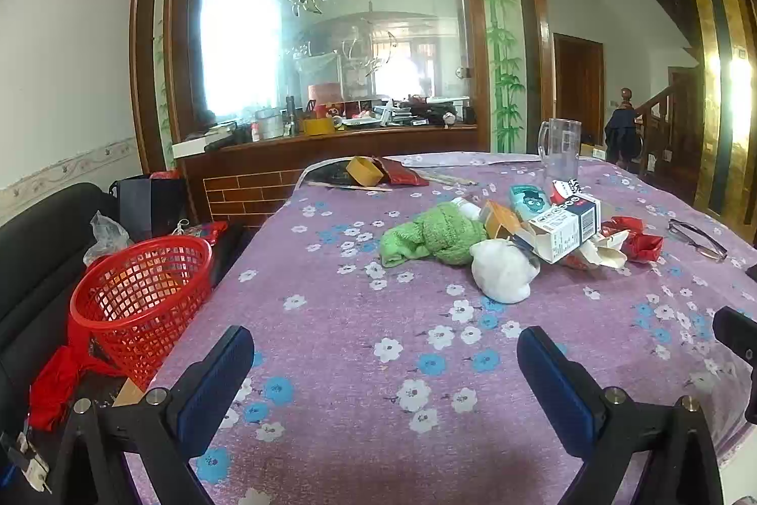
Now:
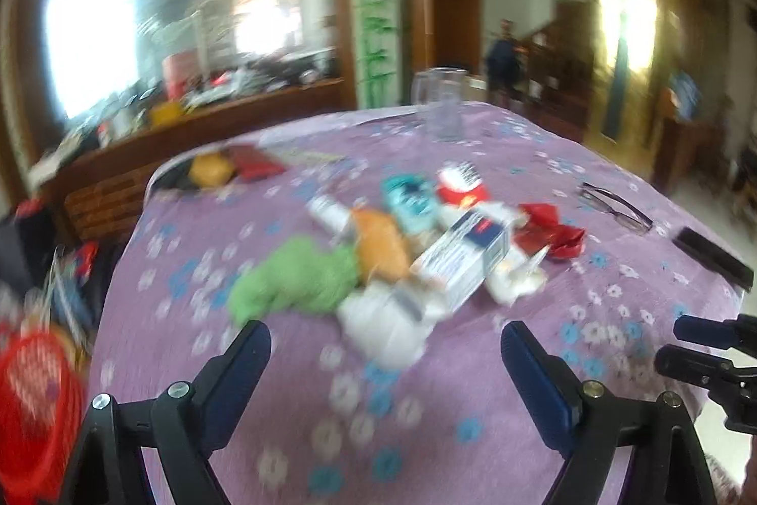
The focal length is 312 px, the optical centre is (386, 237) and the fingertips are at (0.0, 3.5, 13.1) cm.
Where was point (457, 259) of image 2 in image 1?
[561, 218]
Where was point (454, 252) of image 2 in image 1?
[559, 215]
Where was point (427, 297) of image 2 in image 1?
[536, 240]
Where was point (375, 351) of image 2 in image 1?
[491, 281]
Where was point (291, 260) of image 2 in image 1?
[438, 215]
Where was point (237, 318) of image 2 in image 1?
[385, 253]
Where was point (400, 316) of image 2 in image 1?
[515, 255]
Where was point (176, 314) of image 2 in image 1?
[326, 251]
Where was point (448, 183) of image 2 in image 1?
[559, 191]
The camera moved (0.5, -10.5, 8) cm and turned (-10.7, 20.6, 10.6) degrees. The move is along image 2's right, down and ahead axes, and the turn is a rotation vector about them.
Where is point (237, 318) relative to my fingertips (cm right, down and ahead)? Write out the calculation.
Match in image 1: (385, 253)
Lens distortion: too large to triangulate
Depth by eye: about 23.6 cm
Right of the camera: about -12.5 cm
Down from the camera: about 6.8 cm
From the fingertips = (right, down, depth) - fingertips = (-12.5, 6.8, 23.6) - (0.0, 3.5, 13.1) = (-12.5, 3.3, 10.5) cm
Would the fingertips close on that exact spot? no
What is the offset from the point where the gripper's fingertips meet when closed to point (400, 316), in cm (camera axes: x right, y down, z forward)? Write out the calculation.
Match in image 1: (515, 255)
Lens distortion: small
With the camera's turn undone = (515, 255) rotated by (10.7, -20.6, -10.6) degrees = (393, 184)
Shift in y = 184 - 316 = -132 px
Pixels from centre = 184 - 237 = -53 px
Depth = (focal length * move down - pixels from centre * move ahead) / shift = (312 * (-10.5) - (-53) * 8) / (-132) = (-3276 - (-424)) / (-132) = -2852 / (-132) = 21.6 cm
Right of the camera: about 1.1 cm
Down from the camera: about 5.7 cm
From the fingertips = (right, down, depth) - fingertips = (1.1, 5.7, 21.6) - (0.0, 3.5, 13.1) = (1.1, 2.2, 8.5) cm
Would the fingertips close on that exact spot? no
